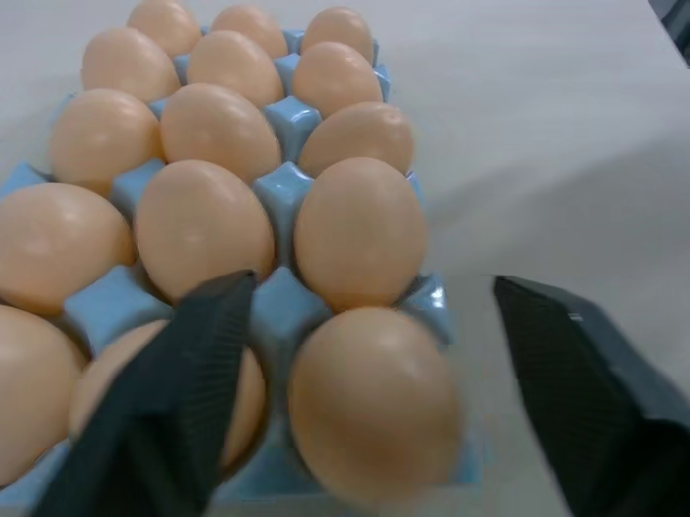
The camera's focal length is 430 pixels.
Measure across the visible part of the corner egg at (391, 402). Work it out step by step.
Real span ≈ 3.8 cm
Opposite edges: (290, 418), (458, 393)
Span in the image = √((458 − 290)² + (418 − 393)²) = 170 px
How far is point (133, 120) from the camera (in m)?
0.157
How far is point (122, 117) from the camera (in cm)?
15.5
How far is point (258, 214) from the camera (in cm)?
12.9
